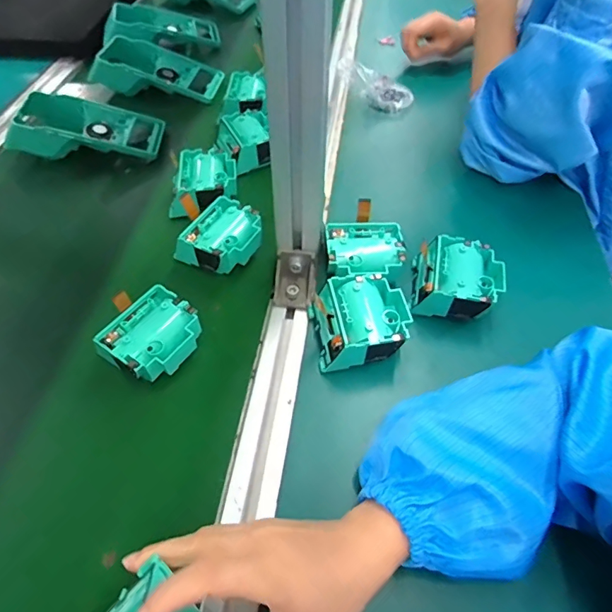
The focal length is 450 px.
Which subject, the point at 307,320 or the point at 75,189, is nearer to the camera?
the point at 307,320

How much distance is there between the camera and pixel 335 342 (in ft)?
1.234

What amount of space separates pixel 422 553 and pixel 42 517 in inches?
10.70

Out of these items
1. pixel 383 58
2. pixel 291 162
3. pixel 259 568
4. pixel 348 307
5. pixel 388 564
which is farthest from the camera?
pixel 383 58

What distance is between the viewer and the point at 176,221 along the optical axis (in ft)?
1.715

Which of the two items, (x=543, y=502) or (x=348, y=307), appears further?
(x=348, y=307)

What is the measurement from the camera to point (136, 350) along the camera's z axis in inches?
14.49

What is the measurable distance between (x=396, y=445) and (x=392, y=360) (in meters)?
0.112

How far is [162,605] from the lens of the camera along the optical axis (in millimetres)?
213

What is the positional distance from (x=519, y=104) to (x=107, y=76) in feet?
1.848

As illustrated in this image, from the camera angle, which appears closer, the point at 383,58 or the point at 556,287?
the point at 556,287

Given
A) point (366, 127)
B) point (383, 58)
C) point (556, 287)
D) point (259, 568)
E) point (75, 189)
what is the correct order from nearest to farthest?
point (259, 568)
point (556, 287)
point (75, 189)
point (366, 127)
point (383, 58)

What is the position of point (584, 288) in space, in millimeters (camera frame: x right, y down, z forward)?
(303, -19, 488)

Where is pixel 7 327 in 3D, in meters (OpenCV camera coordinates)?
(-0.314, 0.023, 0.472)

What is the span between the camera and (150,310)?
39.3 centimetres

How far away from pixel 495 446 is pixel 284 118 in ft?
0.876

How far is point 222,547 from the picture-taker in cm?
24.7

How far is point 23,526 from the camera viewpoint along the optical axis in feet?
1.053

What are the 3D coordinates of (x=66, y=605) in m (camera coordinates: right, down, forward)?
(-0.164, 0.205, 0.307)

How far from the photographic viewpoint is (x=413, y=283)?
45.0 centimetres

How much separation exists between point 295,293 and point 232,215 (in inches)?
4.31

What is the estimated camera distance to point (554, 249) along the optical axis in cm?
52.2

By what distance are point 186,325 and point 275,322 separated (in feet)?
0.276
